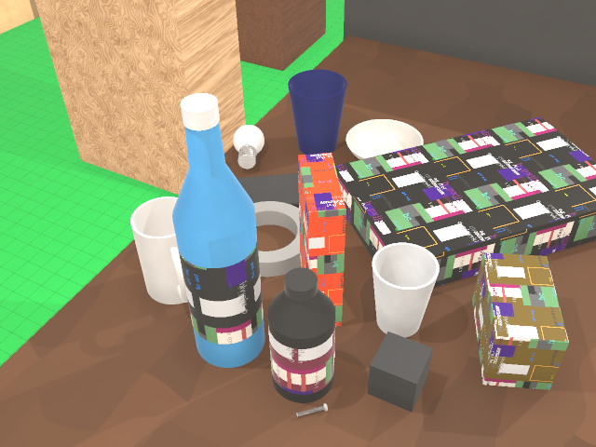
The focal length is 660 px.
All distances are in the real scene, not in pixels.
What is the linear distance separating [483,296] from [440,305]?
7.1 cm

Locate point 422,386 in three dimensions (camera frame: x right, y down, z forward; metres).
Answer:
(0.126, 0.165, 0.671)

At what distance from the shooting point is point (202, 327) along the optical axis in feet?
2.178

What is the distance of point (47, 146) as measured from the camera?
101.12 inches

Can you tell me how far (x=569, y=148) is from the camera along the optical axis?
35.05 inches

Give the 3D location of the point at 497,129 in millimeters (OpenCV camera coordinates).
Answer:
(278, -130, 927)

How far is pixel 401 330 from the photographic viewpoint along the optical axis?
0.714 meters

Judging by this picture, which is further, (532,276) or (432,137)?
(432,137)

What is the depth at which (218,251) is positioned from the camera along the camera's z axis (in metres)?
0.586

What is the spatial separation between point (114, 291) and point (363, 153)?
0.418m

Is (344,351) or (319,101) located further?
(319,101)

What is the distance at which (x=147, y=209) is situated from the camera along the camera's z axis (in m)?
0.748

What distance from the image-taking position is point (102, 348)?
2.359 ft

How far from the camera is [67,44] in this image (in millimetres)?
2123

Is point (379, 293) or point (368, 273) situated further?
point (368, 273)

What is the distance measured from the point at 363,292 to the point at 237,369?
0.585ft

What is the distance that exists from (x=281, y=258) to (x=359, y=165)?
0.581 feet
